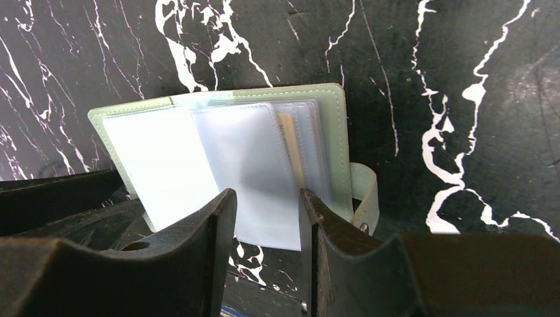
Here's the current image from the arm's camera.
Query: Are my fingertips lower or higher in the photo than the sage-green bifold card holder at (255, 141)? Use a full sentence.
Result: In the photo, the fingertips appear lower than the sage-green bifold card holder at (255, 141).
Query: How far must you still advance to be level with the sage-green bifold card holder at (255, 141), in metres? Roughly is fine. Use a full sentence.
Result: In the pointing direction, the distance still to close between the jaws and the sage-green bifold card holder at (255, 141) is 0.02 m.
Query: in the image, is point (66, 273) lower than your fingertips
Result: Yes.
